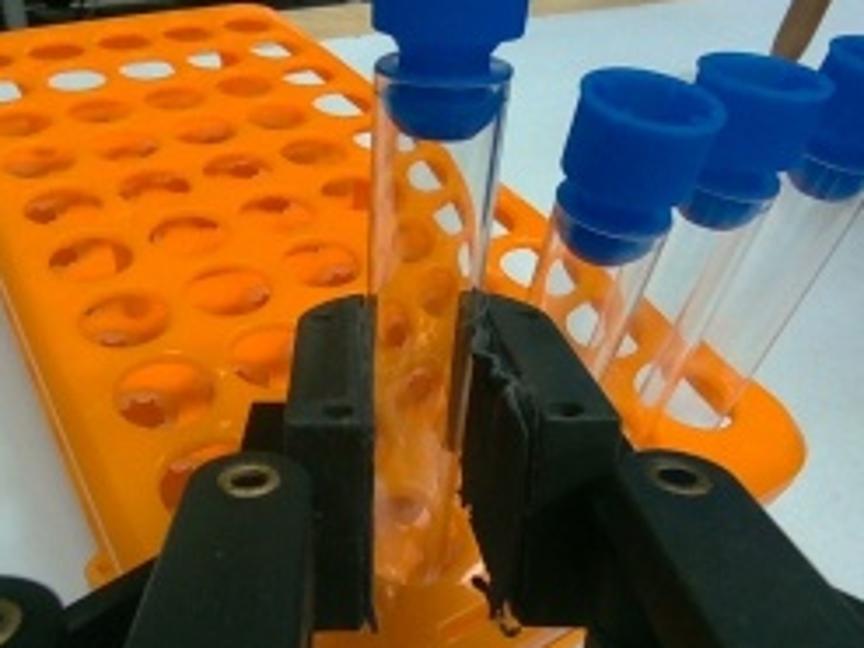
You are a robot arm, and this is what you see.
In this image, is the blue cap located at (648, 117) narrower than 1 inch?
Yes
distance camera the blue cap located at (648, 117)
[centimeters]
8.9 centimeters
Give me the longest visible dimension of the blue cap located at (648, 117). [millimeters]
23 millimeters
